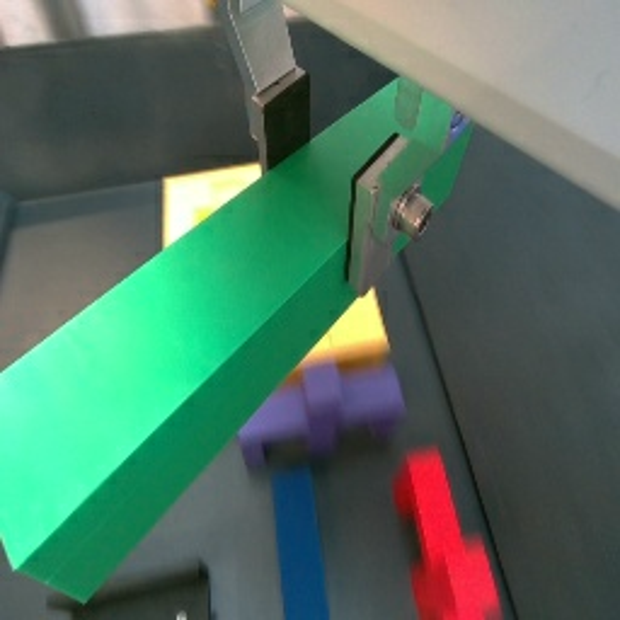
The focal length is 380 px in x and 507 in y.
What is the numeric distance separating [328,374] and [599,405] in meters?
0.233

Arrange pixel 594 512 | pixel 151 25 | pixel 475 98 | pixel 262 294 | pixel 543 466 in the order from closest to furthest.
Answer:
pixel 475 98
pixel 262 294
pixel 594 512
pixel 543 466
pixel 151 25

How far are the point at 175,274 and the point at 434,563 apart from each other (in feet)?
0.914

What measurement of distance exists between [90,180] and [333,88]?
0.366m

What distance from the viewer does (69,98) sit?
1.569ft

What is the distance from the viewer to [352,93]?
545 millimetres

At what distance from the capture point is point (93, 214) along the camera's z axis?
1.772 feet

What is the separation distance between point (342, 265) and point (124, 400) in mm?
79

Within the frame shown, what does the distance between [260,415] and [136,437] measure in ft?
0.848

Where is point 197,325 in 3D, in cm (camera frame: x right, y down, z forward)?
(-3.1, 0.4, 11.1)

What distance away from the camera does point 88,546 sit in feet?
0.313

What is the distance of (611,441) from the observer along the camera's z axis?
31.0cm

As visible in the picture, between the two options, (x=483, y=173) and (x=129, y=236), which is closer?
(x=483, y=173)

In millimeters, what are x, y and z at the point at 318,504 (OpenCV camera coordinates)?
(15, 148, 380)

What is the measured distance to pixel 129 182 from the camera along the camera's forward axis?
1.846 feet

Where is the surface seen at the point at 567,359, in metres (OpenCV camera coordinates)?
(0.243, 0.034, 0.344)

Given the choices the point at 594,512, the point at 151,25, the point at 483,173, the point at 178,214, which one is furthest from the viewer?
the point at 151,25

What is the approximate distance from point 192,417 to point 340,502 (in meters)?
0.310

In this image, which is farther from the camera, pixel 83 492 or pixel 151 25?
pixel 151 25

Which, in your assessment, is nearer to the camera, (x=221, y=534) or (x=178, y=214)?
(x=221, y=534)

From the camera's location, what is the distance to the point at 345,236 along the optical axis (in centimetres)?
13.4

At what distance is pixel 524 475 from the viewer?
352 mm

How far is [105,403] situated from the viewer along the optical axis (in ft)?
0.321
